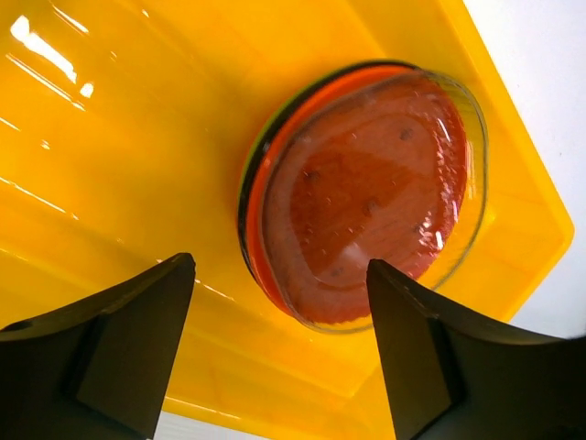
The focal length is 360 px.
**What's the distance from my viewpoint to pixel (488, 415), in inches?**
Around 2.4 in.

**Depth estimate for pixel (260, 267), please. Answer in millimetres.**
Roughly 179 mm from the viewpoint.

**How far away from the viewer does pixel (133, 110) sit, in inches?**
7.0 in, roughly.

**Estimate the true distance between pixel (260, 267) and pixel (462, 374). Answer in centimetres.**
Best guess: 12.4 cm.

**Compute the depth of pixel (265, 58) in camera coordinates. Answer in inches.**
Roughly 7.7 in from the viewpoint.

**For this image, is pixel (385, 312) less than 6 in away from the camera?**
yep

